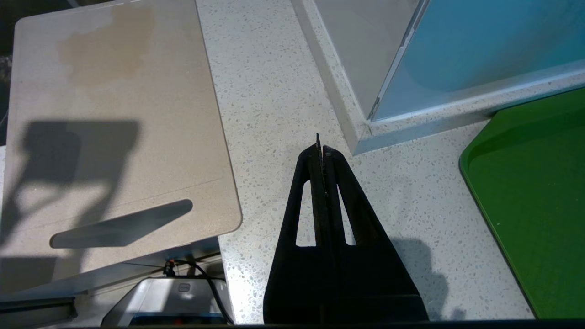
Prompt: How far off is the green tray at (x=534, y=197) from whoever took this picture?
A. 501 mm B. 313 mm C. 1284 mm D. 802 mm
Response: B.

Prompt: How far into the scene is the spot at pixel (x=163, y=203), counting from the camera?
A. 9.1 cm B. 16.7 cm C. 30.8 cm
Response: C.

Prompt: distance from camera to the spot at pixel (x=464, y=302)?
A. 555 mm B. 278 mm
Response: B.

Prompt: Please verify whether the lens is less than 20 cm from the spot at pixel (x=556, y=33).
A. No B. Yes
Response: A.

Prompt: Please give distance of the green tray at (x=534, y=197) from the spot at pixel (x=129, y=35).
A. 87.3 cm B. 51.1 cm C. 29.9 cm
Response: B.

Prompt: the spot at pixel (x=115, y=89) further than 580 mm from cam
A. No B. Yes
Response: A.

